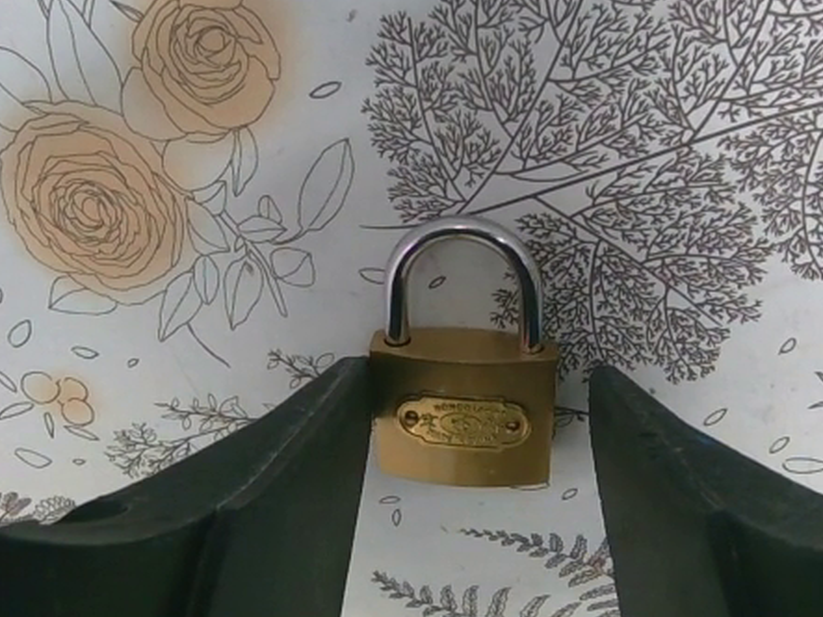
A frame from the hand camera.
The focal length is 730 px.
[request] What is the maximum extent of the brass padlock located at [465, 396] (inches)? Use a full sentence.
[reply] The length of the brass padlock located at [465, 396] is about 2.1 in.
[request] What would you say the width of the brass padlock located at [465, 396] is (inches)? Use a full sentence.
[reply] For the brass padlock located at [465, 396], the width is 1.4 in.
